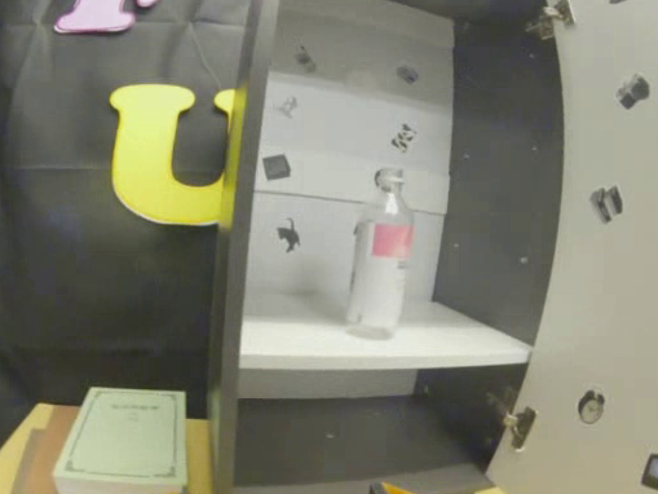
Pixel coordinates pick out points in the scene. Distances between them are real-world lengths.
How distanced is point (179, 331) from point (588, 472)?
2.377ft

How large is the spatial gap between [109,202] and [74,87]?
29.5 centimetres

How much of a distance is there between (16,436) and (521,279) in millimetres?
889

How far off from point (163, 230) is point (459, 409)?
621 millimetres

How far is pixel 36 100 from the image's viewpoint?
2.057 feet

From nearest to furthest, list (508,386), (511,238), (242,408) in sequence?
(508,386)
(511,238)
(242,408)

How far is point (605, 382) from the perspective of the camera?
13.00 inches

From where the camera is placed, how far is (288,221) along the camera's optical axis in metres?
0.63

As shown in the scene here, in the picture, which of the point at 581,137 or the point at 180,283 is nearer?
the point at 581,137

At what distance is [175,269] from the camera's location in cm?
73.3

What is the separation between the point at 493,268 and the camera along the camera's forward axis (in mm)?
562

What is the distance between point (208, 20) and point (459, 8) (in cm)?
51.7

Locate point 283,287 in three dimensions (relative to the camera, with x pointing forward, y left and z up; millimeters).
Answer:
(636, 70, -72)

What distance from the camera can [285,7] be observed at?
1.967ft

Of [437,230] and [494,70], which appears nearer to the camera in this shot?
[494,70]

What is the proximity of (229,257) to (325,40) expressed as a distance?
1.708 feet

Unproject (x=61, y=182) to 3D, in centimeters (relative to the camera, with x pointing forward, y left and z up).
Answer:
(65.6, 49.8, 15.4)

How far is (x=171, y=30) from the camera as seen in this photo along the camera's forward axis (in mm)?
728

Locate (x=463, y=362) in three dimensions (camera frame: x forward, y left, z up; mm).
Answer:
(417, -150, -139)

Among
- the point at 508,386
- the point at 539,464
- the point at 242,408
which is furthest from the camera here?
the point at 242,408

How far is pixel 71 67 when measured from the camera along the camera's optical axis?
653 mm

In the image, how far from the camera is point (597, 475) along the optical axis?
0.29 metres

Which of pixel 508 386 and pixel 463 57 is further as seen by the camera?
pixel 463 57
